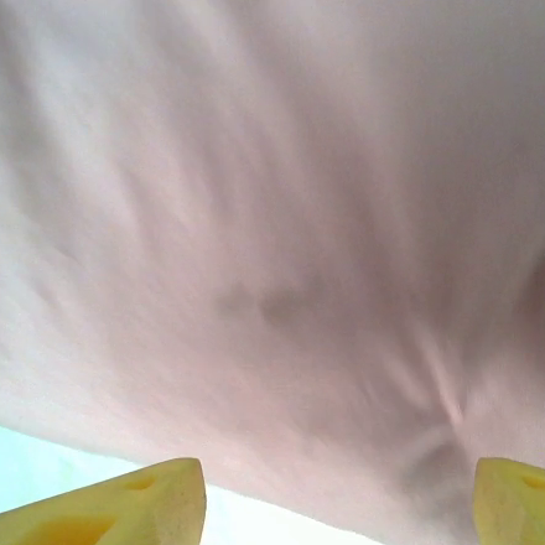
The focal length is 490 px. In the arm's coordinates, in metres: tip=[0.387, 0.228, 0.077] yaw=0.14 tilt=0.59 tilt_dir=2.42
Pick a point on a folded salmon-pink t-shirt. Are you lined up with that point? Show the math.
Folded salmon-pink t-shirt: at (286, 219)
Spot straight below the gripper: (423, 404)
Error right in the image ~ -0.049 m
Error up in the image ~ 0.062 m
Image right, in the arm's axes = (cos(yaw), sin(yaw)) = (cos(0.14), sin(0.14)) = (0.990, 0.140)
Image up, in the arm's axes = (-sin(yaw), cos(yaw)) = (-0.140, 0.990)
Move = error right * image right + error up * image up = -0.049 * (0.990, 0.140) + 0.062 * (-0.140, 0.990) = (-0.057, 0.055) m
Target = tip + move = (0.387, 0.228) + (-0.057, 0.055) = (0.330, 0.283) m
Distance to move = sqrt((-0.057)**2 + 0.055**2) = 0.079 m
Lined up (within 0.02 m)? 0.079 >= 0.02, so no
